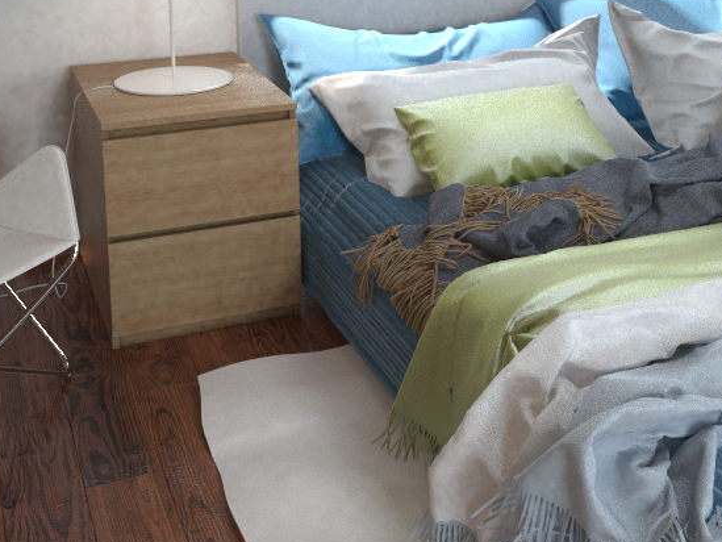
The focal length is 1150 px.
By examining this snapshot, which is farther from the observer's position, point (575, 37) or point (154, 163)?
point (575, 37)

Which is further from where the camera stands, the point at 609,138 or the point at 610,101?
the point at 610,101

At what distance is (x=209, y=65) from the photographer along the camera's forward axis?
9.77 feet

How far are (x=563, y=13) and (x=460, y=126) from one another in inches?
34.6

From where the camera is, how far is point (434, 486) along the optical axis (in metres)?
1.76

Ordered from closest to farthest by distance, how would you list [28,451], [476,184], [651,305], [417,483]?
[651,305] < [417,483] < [28,451] < [476,184]

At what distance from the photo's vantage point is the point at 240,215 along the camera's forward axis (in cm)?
265

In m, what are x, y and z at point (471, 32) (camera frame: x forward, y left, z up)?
(3.11, -0.30, 0.65)

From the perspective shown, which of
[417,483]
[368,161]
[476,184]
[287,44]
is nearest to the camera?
[417,483]

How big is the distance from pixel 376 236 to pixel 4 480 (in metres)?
0.80

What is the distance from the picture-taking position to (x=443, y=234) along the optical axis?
230 centimetres

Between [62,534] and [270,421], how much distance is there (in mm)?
426

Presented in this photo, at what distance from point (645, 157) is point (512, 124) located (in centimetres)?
45

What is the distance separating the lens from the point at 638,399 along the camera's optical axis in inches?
60.7

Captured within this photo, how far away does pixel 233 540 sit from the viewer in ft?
6.70

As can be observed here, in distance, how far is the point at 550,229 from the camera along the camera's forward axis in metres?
2.27

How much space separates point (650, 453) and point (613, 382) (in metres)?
0.11

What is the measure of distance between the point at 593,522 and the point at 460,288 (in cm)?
62

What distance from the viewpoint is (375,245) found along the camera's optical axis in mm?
2366

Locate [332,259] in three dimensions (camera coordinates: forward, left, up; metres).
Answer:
(2.59, 0.06, 0.03)

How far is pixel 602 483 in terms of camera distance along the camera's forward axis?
1.55 metres

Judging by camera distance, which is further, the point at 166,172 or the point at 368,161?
the point at 368,161

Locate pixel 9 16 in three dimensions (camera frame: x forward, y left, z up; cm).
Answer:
(293, 89, 64)
